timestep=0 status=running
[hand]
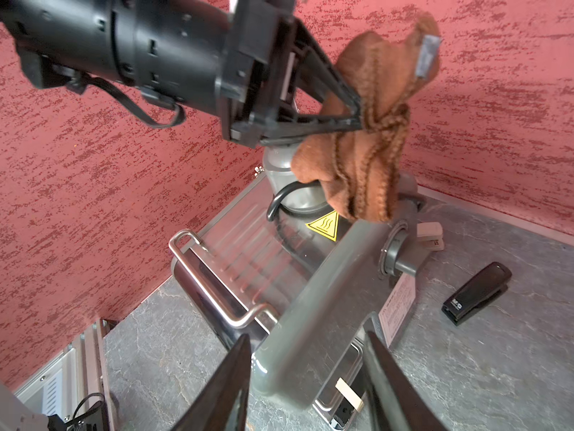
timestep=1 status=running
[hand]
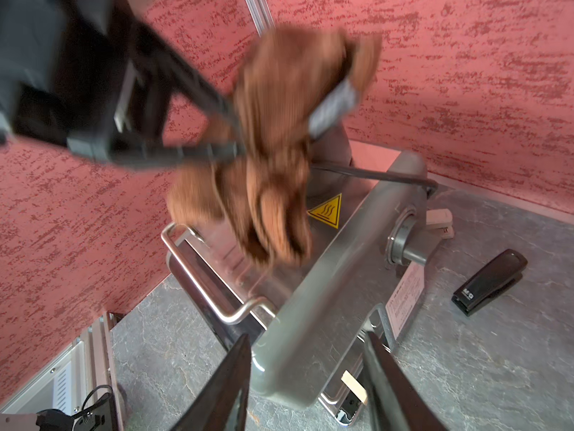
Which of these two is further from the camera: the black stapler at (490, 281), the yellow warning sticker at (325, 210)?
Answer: black stapler
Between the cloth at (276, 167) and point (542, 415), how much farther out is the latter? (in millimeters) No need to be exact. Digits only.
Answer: 112
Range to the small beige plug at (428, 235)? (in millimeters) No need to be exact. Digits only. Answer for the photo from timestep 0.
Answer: 407
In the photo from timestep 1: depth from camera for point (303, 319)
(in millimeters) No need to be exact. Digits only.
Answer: 149
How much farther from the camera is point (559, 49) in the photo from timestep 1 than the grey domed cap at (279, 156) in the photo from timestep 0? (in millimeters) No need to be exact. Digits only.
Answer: 56
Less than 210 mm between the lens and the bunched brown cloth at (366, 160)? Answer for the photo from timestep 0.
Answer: yes
